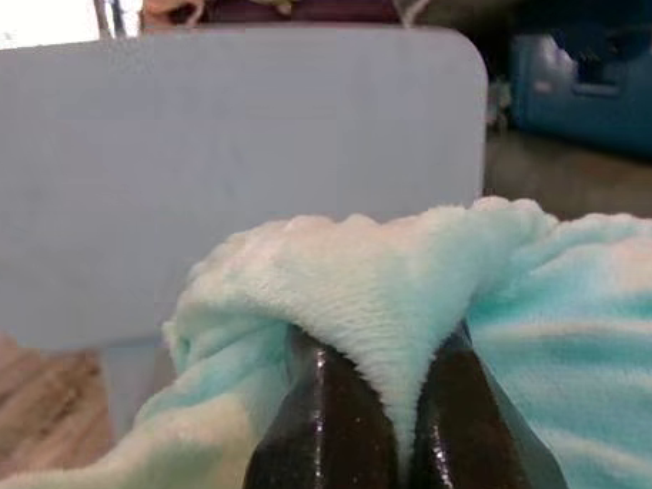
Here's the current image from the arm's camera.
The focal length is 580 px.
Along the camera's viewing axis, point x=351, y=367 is 0.070 m out.
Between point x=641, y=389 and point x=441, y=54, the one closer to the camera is point x=641, y=389.
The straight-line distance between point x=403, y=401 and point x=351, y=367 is 0.007 m.
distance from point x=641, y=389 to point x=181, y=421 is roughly 0.077 m
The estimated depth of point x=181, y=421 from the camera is 0.092 m.
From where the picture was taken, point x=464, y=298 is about 0.089 m away.
